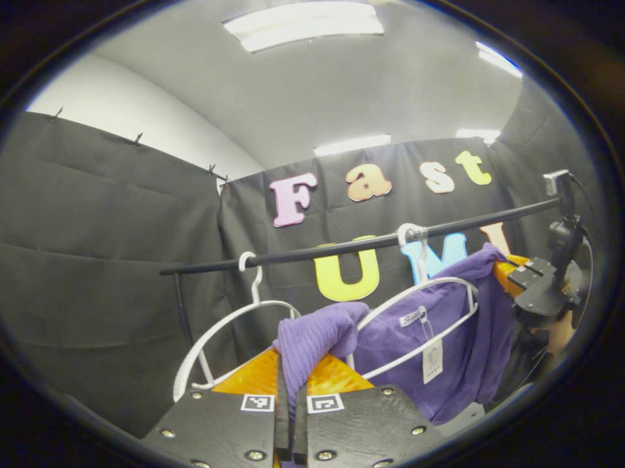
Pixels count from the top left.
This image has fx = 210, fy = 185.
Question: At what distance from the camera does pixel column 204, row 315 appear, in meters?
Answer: approximately 0.875 meters

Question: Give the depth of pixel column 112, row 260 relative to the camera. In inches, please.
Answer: approximately 21.2 inches

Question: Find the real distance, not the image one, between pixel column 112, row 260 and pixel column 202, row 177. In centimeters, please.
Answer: approximately 92.3 centimeters

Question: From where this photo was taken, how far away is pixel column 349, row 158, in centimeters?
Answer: approximately 115.8 centimeters

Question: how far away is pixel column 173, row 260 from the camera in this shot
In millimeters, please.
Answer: approximately 836 millimeters

